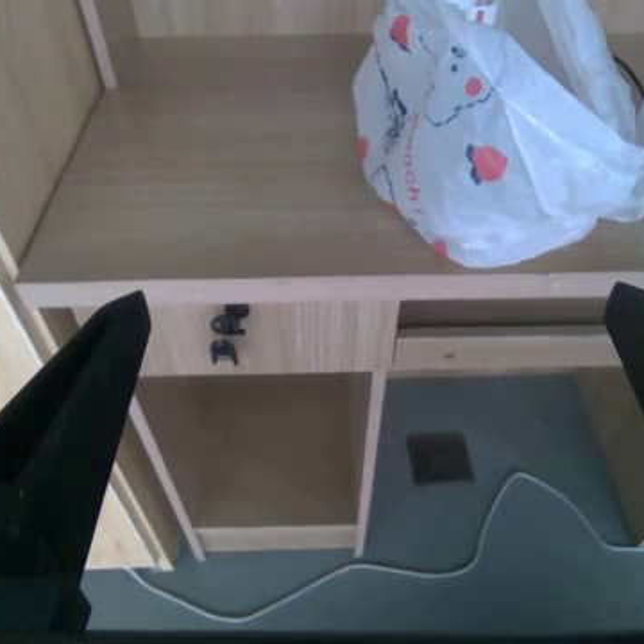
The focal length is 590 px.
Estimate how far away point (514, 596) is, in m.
0.927
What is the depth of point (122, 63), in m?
0.664
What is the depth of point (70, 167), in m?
0.546
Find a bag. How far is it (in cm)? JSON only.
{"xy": [505, 160], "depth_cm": 38.2}
